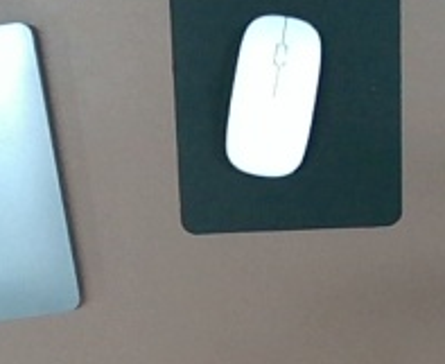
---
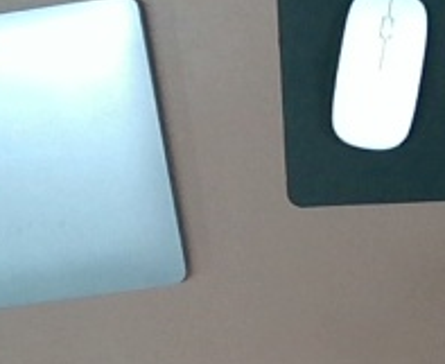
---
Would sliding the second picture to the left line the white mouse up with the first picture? yes
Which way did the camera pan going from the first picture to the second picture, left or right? left
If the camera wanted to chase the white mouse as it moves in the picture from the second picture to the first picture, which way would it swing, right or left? left
